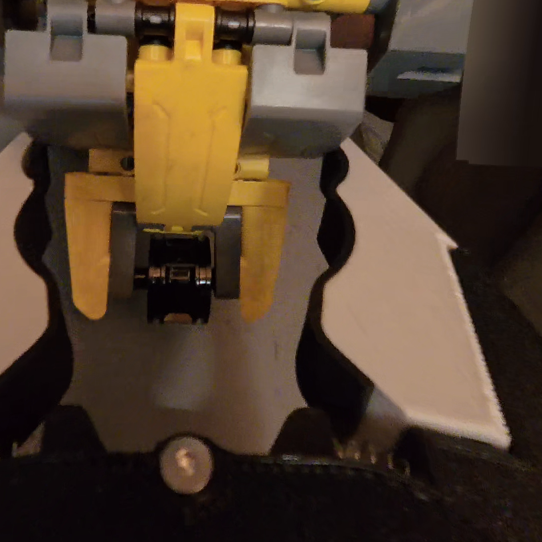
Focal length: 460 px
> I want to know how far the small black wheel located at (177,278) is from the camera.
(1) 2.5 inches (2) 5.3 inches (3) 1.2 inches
(2) 5.3 inches
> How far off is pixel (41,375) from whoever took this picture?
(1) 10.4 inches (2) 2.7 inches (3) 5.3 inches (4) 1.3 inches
(2) 2.7 inches
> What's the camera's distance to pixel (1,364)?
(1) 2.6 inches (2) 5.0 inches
(1) 2.6 inches
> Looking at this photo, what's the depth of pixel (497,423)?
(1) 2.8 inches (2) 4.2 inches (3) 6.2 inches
(1) 2.8 inches
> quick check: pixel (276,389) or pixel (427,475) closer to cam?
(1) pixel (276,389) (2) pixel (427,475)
(2) pixel (427,475)
